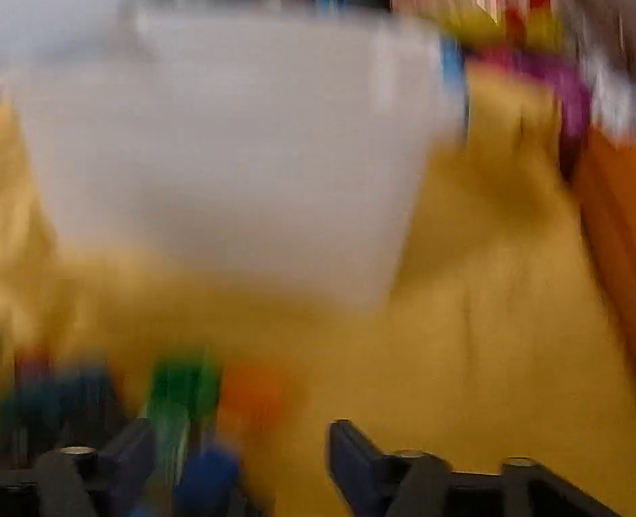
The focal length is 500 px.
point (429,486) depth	8.1 centimetres
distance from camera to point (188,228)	29.3 centimetres
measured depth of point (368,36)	35.5 centimetres
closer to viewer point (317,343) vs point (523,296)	Point (317,343)
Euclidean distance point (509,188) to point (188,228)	27.2 centimetres
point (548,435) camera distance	24.9 centimetres
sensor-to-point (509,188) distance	41.0 centimetres
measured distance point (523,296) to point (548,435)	11.5 centimetres
